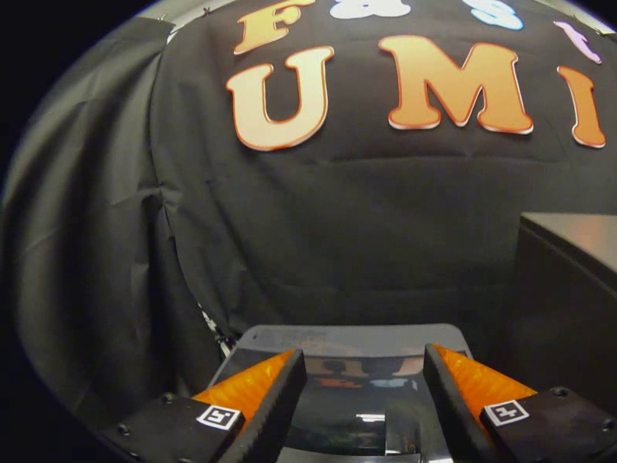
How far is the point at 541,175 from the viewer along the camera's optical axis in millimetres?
426

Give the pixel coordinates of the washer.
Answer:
[359,429]

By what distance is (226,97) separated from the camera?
0.663 metres

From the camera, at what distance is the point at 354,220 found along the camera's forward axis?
619 mm

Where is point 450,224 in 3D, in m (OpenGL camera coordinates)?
(0.334, 0.026, -0.540)

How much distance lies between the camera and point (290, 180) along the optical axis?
64.9 cm

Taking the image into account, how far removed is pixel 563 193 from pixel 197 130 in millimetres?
1082

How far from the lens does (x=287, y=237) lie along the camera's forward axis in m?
0.699

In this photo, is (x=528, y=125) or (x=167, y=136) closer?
(x=528, y=125)

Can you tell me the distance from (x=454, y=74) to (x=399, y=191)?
1.288 feet

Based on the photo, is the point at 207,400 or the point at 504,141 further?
the point at 504,141

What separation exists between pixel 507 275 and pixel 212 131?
3.192 ft

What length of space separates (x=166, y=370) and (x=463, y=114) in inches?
45.08

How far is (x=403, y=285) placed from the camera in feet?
2.010

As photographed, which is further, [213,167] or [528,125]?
[213,167]

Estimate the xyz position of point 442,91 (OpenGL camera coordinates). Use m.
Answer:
(0.293, 0.402, -0.468)

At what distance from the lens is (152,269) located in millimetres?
633

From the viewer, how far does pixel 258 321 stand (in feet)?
2.624
